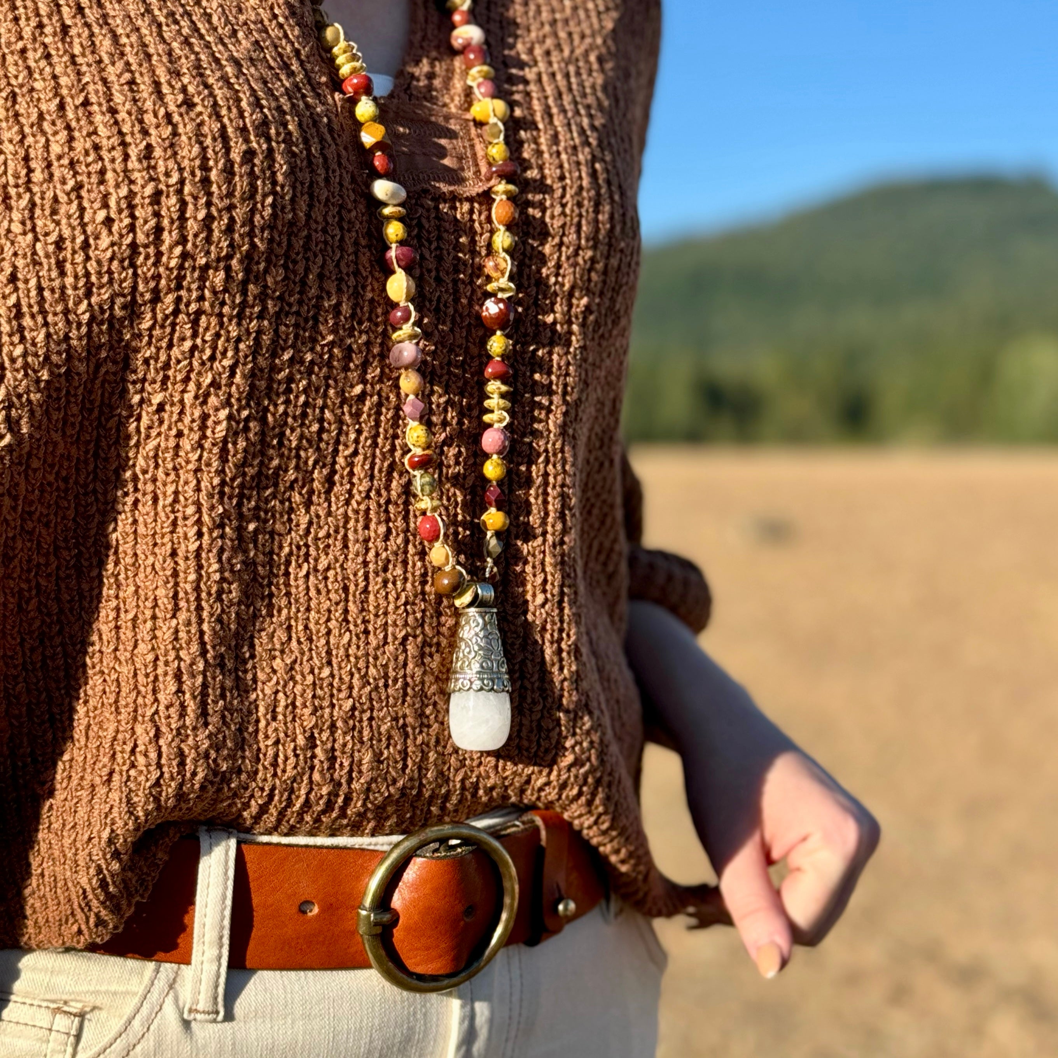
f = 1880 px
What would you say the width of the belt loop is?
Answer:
1.1cm.
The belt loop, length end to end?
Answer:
6.0cm.
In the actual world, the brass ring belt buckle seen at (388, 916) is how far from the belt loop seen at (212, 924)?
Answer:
5.6cm.
